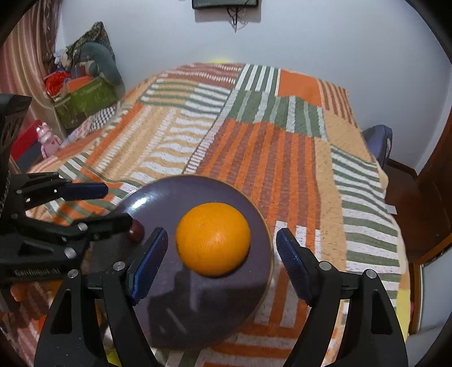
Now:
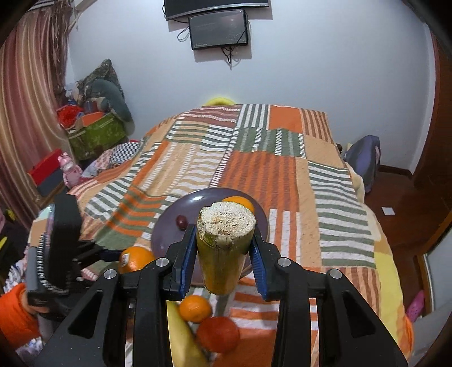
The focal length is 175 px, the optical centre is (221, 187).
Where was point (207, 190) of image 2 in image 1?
[177, 180]
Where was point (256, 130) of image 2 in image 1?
[262, 95]
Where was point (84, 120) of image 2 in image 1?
[70, 86]
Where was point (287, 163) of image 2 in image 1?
[303, 145]
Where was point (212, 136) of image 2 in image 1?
[200, 98]
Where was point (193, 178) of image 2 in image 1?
[164, 156]
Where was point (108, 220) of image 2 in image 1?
[56, 212]
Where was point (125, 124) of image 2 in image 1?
[114, 89]
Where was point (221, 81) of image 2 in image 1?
[223, 43]
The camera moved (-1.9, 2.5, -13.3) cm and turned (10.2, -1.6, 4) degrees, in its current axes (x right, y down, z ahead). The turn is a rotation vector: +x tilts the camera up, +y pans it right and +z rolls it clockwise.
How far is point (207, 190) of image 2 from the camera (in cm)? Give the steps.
In image 1: (177, 180)
Lens distortion: small
With the camera's turn undone = (177, 180) rotated by (-10.2, 1.6, -4) degrees = (182, 214)
Disparity in x = 182 - 207 = -25 px
Pixels from centre = 182 - 221 = -39 px
Depth = (focal length * move right - pixels from centre * move ahead) / disparity = (175 * (-1.9) - (-39) * (-13.3)) / (-25) = (-332.5 - 518.7) / (-25) = -851.2 / (-25) = 34.0 cm
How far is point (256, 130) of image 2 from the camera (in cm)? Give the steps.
In image 1: (262, 95)
Lens distortion: too large to triangulate
Depth: about 50.5 cm
